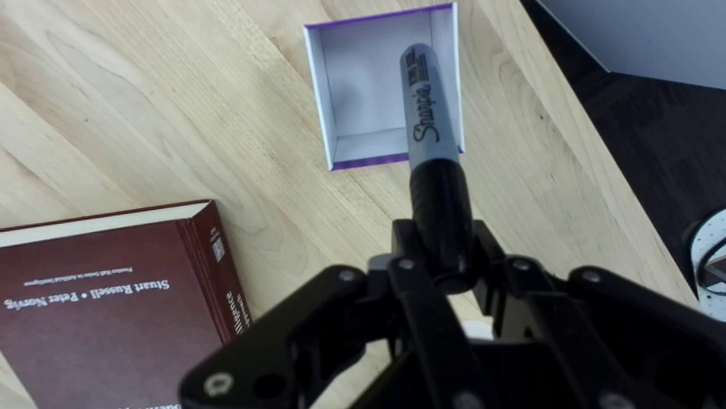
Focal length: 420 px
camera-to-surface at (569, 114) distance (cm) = 31.7
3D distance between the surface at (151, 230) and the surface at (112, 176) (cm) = 6.4
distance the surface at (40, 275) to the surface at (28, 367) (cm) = 9.8
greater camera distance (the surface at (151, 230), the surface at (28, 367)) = surface at (28, 367)
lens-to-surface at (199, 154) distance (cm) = 32.3
